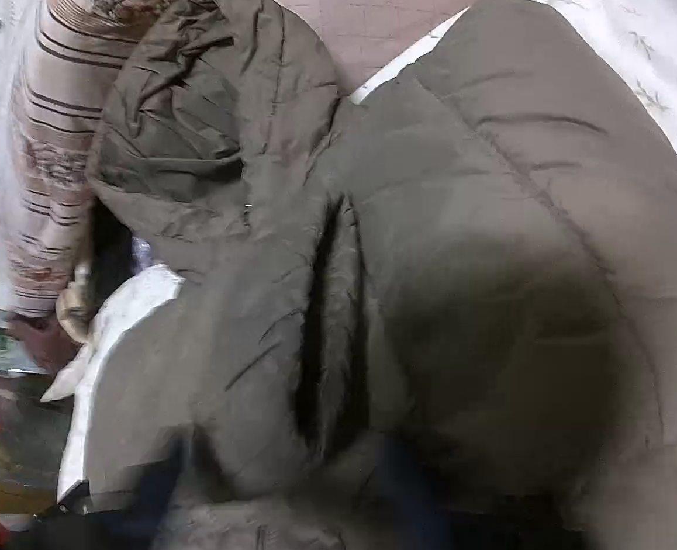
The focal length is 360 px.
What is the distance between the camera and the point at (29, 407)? 799 millimetres
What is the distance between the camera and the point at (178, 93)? 284 millimetres
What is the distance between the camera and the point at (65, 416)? 886 millimetres
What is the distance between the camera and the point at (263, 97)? 257 millimetres
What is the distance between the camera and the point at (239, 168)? 339 millimetres
